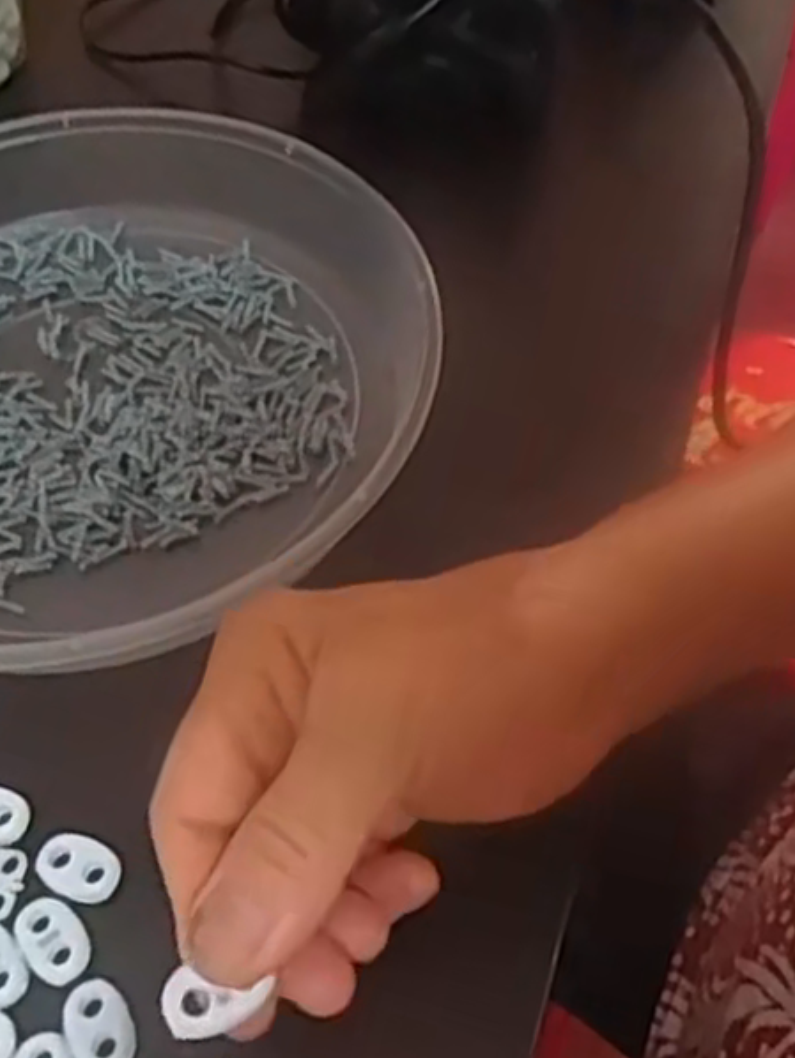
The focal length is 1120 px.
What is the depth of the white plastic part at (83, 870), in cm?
29.3
